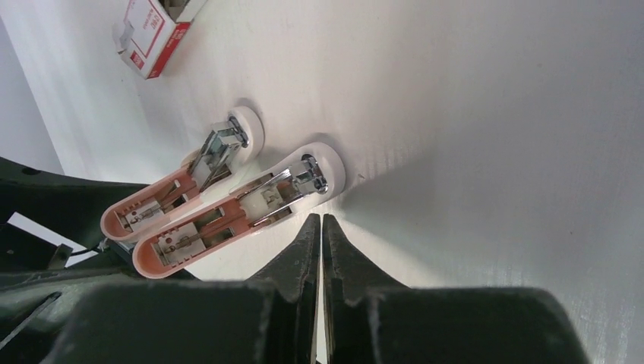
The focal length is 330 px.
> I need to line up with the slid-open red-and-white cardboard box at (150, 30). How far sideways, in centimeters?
left by 9.9
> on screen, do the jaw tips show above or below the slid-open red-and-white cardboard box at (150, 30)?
below
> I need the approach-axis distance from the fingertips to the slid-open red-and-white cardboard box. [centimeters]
10.8
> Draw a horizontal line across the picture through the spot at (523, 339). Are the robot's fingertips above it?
yes
